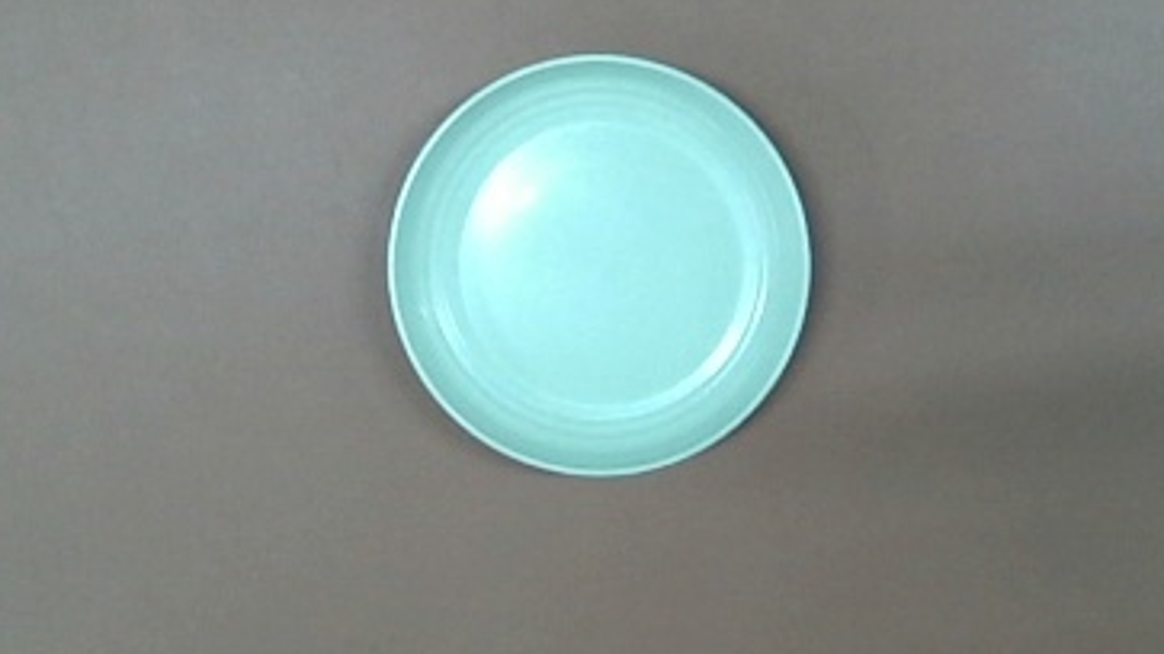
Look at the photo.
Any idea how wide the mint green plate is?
around 0.200 m
